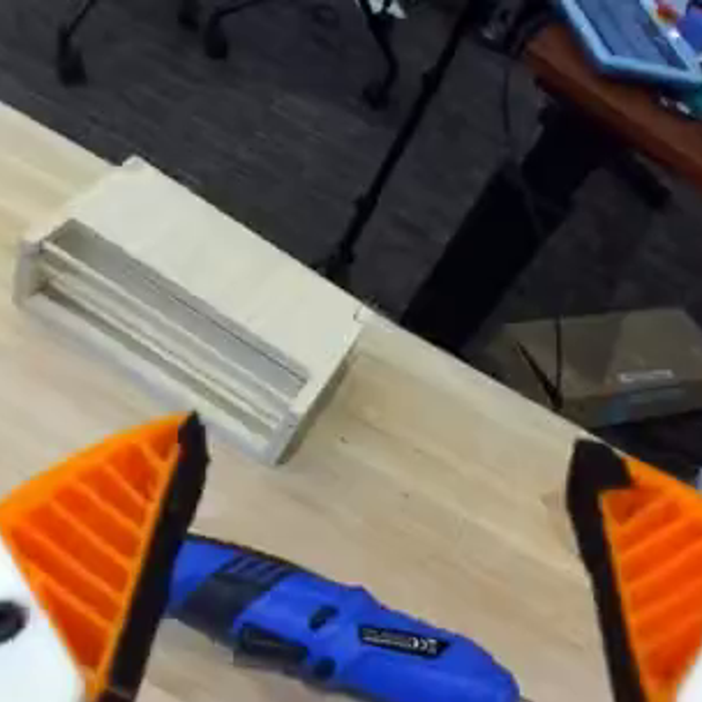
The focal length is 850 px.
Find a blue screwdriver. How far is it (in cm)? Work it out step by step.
Location: (347, 629)
Endpoints: (337, 692), (372, 596)
Apparent span = sqrt((372 - 337)^2 + (692 - 596)^2) = 102 px
Physical span ≈ 4.9 cm
Distance from the camera = focal length * physical span / apparent span = 850 * 4.9 / 102 = 40.8 cm
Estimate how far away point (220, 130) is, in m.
2.12
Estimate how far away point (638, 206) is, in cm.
274.9
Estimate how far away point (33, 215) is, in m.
0.55
